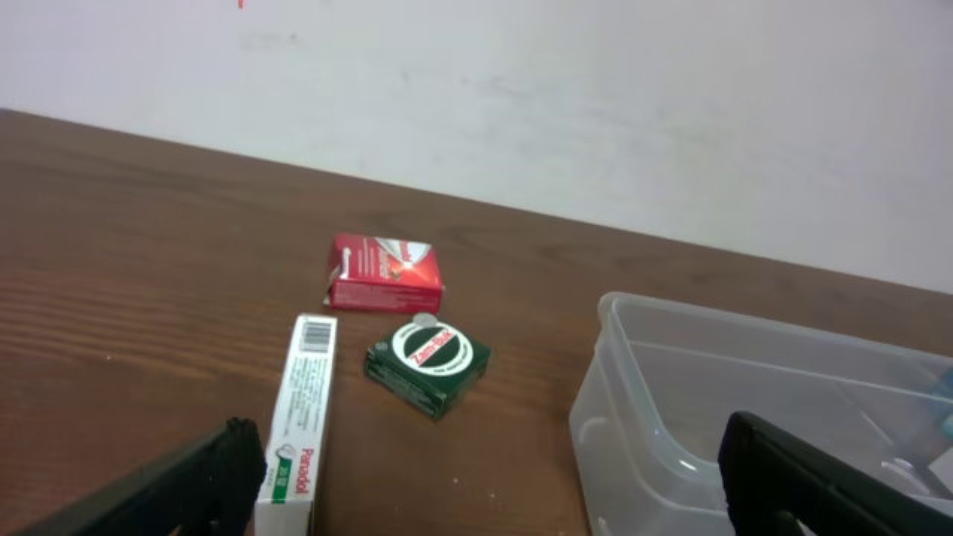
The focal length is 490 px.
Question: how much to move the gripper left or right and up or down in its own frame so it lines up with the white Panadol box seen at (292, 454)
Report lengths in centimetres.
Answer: Left: 8.3 centimetres, down: 9.5 centimetres

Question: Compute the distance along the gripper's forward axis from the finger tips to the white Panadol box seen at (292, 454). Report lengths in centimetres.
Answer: Roughly 8.4 centimetres

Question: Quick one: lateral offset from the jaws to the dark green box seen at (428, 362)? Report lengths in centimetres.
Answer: Left: 3.4 centimetres

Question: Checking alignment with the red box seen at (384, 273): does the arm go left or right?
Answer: Left

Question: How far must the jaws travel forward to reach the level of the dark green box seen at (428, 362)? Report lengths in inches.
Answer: Roughly 7.5 inches

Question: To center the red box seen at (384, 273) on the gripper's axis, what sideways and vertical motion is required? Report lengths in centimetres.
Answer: Left: 7.6 centimetres, down: 9.9 centimetres

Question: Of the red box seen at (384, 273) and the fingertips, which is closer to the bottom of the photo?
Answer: The fingertips

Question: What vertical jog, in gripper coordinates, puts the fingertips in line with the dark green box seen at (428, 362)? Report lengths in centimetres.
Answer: Down: 12.4 centimetres

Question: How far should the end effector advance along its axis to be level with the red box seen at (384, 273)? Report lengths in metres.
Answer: Roughly 0.273 metres

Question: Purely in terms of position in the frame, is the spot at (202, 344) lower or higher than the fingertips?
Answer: Higher

